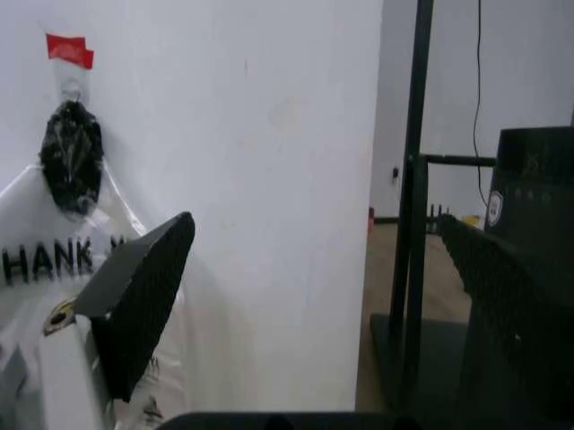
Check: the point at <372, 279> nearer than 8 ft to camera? Yes.
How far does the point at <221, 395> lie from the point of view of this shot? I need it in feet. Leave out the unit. 1.8
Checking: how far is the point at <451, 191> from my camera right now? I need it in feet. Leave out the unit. 9.5
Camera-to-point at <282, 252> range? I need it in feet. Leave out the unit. 1.8
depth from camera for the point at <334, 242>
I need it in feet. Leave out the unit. 1.9
